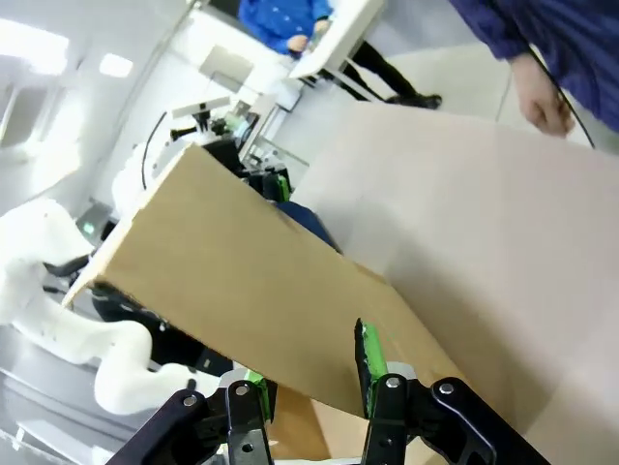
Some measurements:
1. With the surface at column 463, row 297 as zero, what's the depth of the surface at column 139, row 350, in millimeters?
approx. 416 millimeters
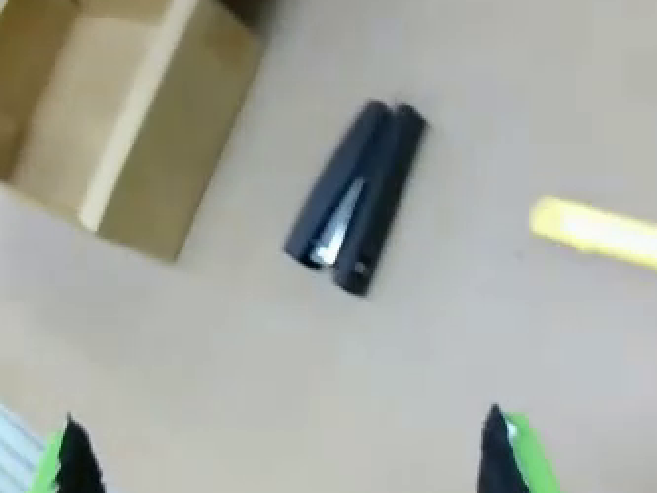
2. With the knife @ column 652, row 253 as zero, what's the depth of the stapler @ column 358, row 192, in millimeters?
approx. 66 millimeters
